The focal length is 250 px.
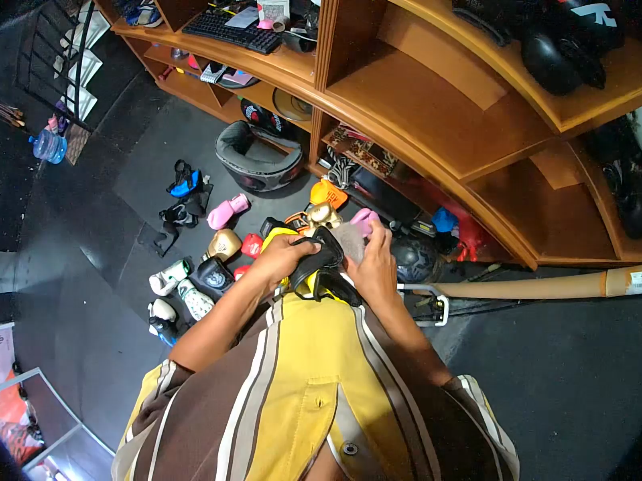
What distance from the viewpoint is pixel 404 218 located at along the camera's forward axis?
4.112 feet

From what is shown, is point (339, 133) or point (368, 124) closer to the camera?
point (368, 124)

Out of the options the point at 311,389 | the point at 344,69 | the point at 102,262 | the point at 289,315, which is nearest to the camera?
the point at 311,389

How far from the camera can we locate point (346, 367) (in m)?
0.26

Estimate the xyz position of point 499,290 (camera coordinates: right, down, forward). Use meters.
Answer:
(0.745, 0.217, 0.817)

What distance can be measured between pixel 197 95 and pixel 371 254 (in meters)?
1.68

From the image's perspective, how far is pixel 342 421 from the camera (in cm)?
17.4

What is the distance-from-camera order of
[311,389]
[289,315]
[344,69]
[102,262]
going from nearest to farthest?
[311,389] < [289,315] < [344,69] < [102,262]

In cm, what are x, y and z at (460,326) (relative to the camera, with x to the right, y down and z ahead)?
(65.0, 40.5, 96.8)

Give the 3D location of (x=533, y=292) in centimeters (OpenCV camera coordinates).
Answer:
(77.5, 19.8, 63.5)

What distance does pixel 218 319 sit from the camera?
1.107ft

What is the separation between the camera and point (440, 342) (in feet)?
3.39

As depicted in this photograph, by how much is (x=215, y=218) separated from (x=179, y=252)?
41.0cm

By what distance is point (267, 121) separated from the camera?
3.970ft

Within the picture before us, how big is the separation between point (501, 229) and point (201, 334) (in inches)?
34.20

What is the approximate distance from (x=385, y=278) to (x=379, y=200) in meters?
0.93

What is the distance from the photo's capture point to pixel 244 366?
25.8cm

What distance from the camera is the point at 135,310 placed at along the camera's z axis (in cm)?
134.4

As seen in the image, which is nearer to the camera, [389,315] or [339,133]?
[389,315]

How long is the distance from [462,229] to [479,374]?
613mm

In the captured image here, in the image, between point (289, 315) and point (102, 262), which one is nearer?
point (289, 315)

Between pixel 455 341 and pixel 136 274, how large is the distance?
190.7 cm

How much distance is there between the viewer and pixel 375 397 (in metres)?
0.20
